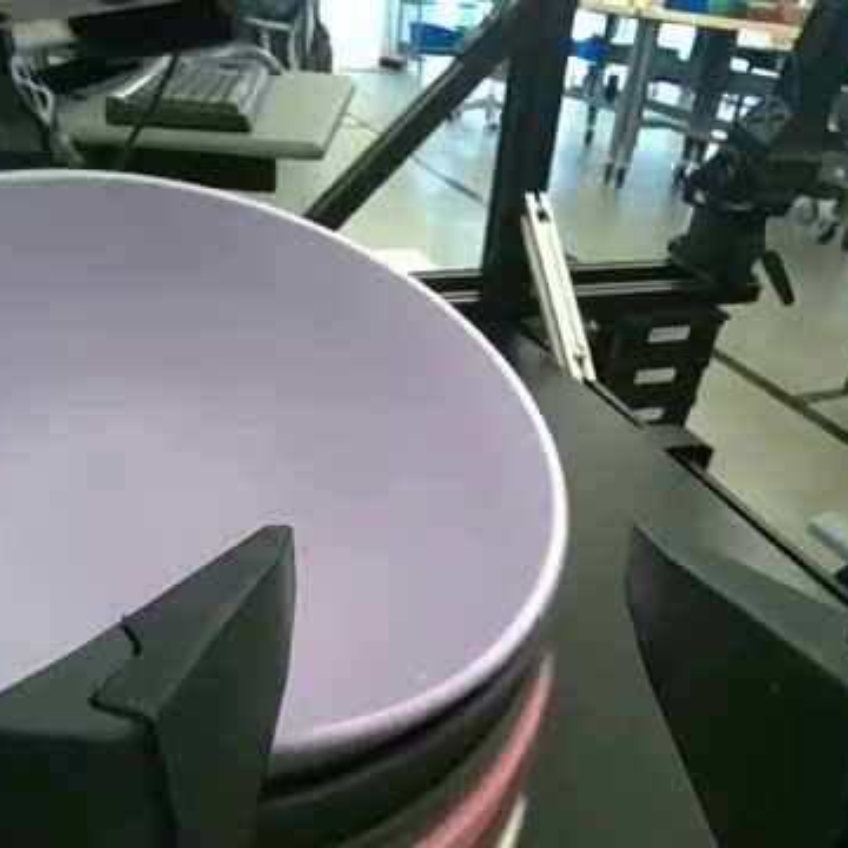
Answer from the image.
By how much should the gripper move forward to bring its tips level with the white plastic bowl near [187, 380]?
The white plastic bowl near [187, 380]: 10.6 centimetres.
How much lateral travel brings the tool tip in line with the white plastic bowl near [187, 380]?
My estimate is 6.8 centimetres left.
